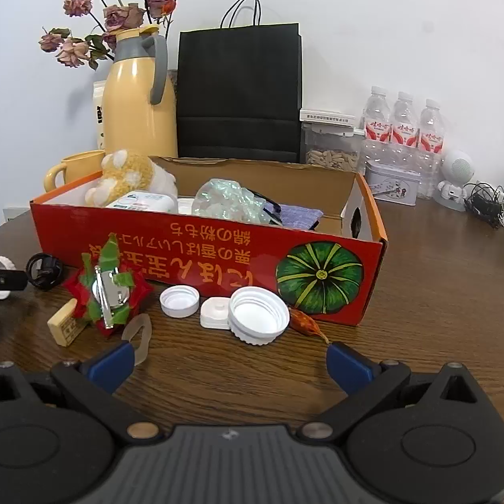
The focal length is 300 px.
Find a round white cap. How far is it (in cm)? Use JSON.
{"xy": [179, 301], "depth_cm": 21.8}
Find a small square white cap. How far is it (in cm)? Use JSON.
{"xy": [215, 313], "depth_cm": 20.8}
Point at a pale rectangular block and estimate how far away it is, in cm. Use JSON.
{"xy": [63, 329], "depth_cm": 18.0}
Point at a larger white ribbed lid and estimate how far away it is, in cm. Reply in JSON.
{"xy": [259, 315], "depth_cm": 19.0}
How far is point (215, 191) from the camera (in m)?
0.24
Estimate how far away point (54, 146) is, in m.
0.80
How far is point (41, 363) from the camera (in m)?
0.17
